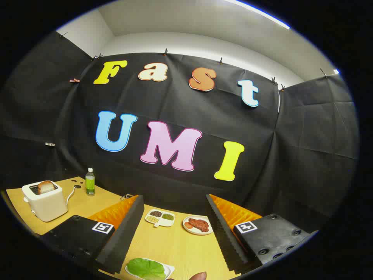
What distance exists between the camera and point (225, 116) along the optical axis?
836 millimetres

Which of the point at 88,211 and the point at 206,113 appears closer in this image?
the point at 88,211

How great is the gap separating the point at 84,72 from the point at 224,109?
1.448 metres

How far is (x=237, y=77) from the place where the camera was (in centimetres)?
86.1

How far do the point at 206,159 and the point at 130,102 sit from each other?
2.299ft

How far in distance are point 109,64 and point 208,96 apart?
1.013 metres

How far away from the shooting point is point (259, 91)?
0.858m

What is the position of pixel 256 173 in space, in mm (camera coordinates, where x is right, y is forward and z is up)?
(523, 816, -274)

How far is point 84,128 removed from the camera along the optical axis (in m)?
0.788

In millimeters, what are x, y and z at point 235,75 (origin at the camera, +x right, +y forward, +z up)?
(413, 862, 599)

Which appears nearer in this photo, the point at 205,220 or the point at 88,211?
the point at 88,211

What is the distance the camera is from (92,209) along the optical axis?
1.447 feet

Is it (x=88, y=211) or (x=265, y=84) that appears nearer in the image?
(x=88, y=211)

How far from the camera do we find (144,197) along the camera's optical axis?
0.763 m

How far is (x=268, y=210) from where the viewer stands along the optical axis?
0.684 metres

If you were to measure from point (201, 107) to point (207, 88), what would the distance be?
0.593 feet

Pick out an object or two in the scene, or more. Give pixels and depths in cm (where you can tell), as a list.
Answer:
- green bottle [90,182]: 56.8 cm
- white divided dish [159,218]: 54.0 cm
- white toaster [45,201]
- leafy greens [146,268]
- white tray [167,269]
- desk [173,245]

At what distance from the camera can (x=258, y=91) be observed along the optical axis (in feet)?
2.809
